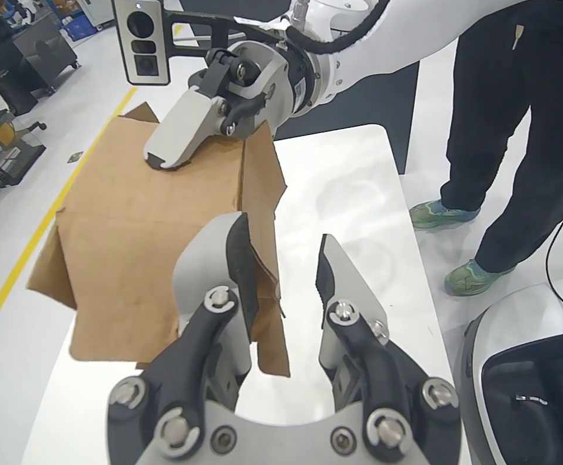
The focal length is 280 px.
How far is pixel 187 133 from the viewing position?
172mm

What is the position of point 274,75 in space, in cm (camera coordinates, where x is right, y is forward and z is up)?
(-0.5, 20.8, 11.5)

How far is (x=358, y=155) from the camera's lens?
54.3 centimetres

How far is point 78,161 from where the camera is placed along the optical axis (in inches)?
86.61

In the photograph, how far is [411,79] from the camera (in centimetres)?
98.6

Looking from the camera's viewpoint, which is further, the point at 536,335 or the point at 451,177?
the point at 451,177

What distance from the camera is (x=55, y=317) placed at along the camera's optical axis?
4.411ft

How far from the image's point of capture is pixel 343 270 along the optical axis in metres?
0.105

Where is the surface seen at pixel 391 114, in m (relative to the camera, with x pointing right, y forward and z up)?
(0.435, 1.106, 0.467)

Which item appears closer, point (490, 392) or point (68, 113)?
point (490, 392)

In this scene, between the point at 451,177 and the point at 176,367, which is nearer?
the point at 176,367

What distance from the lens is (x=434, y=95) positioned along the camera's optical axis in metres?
1.670

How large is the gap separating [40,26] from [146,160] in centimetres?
480.0

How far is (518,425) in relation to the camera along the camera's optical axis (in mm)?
563

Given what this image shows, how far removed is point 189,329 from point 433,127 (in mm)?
1773

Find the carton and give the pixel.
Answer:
[153, 222]

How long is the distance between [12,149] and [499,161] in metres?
3.329

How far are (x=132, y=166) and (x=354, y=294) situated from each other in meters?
0.144
